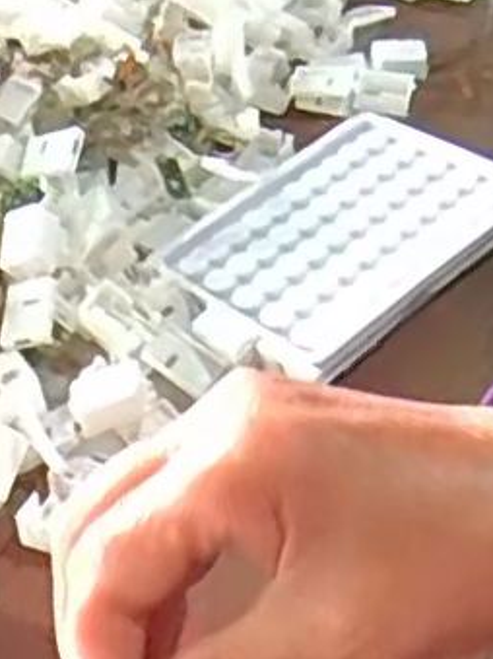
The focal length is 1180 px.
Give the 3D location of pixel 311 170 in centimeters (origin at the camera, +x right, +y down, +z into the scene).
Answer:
(2.7, -6.7, 49.4)

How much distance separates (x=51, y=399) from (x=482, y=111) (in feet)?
0.775

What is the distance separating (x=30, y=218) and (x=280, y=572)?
234 millimetres

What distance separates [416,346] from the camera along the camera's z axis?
428 millimetres

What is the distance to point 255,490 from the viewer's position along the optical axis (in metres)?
0.237

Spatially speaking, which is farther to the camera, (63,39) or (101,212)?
(63,39)

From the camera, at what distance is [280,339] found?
1.387ft

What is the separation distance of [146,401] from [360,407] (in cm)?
15.7

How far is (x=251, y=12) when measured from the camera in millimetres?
562

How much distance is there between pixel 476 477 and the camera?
250 mm

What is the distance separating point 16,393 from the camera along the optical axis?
1.347 ft

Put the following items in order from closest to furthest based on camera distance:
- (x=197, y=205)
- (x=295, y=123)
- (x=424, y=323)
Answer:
(x=424, y=323) < (x=197, y=205) < (x=295, y=123)

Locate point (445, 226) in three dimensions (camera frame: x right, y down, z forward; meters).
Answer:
(0.077, -0.040, 0.459)

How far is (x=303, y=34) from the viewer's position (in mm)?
567

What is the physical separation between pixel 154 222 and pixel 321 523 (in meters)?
0.270

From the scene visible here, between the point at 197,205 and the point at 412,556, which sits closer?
the point at 412,556

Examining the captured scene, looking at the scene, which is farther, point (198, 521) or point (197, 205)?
point (197, 205)

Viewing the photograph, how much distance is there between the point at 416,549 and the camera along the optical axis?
0.242 m

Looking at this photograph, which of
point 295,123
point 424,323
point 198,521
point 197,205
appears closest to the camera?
point 198,521

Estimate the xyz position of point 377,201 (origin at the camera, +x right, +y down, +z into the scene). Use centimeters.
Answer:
(5.3, -5.2, 47.8)

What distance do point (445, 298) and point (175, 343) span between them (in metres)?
0.101

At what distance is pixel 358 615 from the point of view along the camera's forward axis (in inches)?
9.45

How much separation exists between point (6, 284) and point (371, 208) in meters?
0.147
